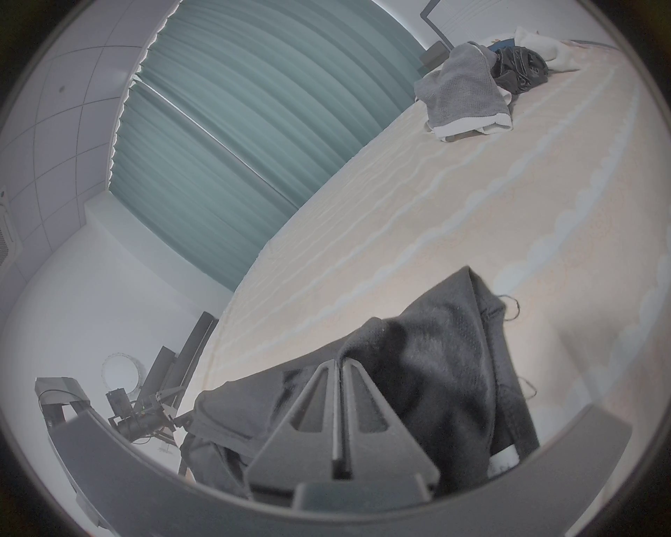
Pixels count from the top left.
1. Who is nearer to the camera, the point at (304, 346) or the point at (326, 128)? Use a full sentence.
Between the point at (304, 346) and the point at (326, 128), the one that comes first in depth is the point at (304, 346).
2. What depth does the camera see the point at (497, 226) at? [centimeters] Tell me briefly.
The scene depth at the point at (497, 226) is 10.6 cm.
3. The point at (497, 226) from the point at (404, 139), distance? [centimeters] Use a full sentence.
The segment joining the point at (497, 226) and the point at (404, 139) has a length of 46.5 cm.
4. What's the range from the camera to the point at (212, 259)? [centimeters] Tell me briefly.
The scene depth at the point at (212, 259) is 202.5 cm.
